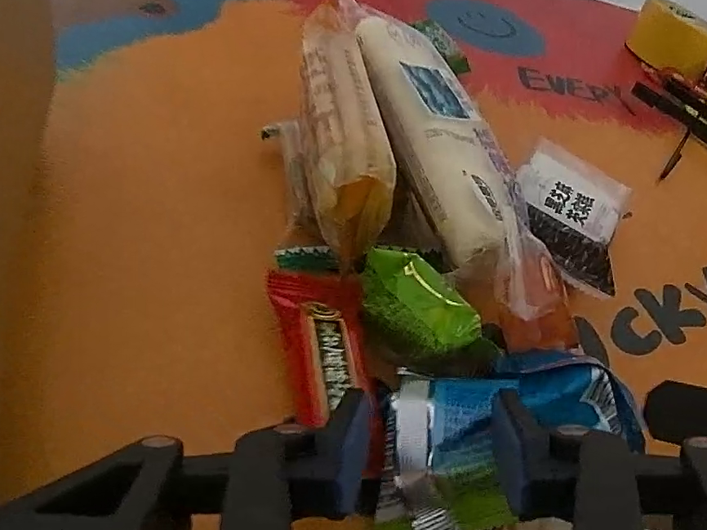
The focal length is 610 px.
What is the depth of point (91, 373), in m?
0.167
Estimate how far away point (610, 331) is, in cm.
25.1
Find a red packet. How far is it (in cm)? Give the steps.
Location: (315, 306)
Opposite edges: (292, 379), (365, 367)
Span in the image = √((365 - 292)² + (379 - 367)²) = 74 px
Physical span ≈ 2.2 cm
Depth = focal length · physical span / span in the image = 610 · 2.2 / 74 = 18.1 cm
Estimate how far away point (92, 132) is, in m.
0.234
